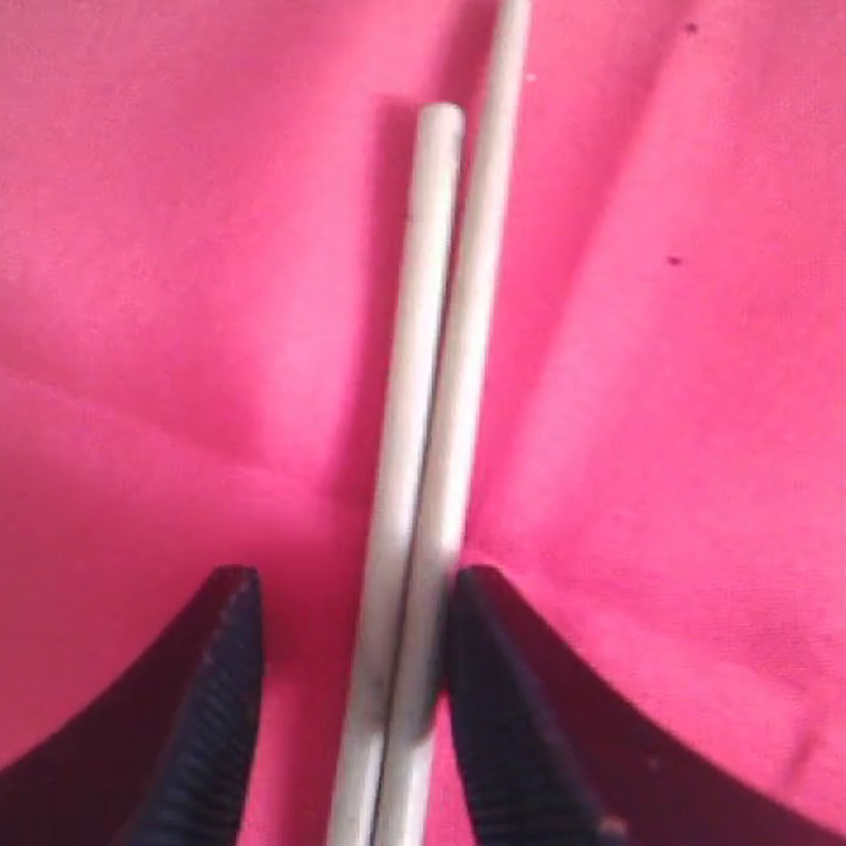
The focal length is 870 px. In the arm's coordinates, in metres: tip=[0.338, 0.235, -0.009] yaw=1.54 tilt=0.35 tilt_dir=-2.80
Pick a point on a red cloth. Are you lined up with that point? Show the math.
Red cloth: at (99, 230)
Spot straight below the gripper: (364, 632)
Error right in the image: about -0.042 m
Error up in the image: about 0.057 m
Image right, in the arm's axes = (cos(yaw), sin(yaw)) = (cos(1.54), sin(1.54)) = (0.031, 1.000)
Image up, in the arm's axes = (-sin(yaw), cos(yaw)) = (-1.000, 0.031)
Move = error right * image right + error up * image up = -0.042 * (0.031, 1.000) + 0.057 * (-1.000, 0.031) = (-0.058, -0.040) m
Goal = tip + move = (0.338, 0.235) + (-0.058, -0.040) = (0.280, 0.195) m
Length of the move = sqrt((-0.058)^2 + (-0.040)^2) = 0.070 m
Lined up (within 0.02 m)? 0.070 >= 0.02, so no
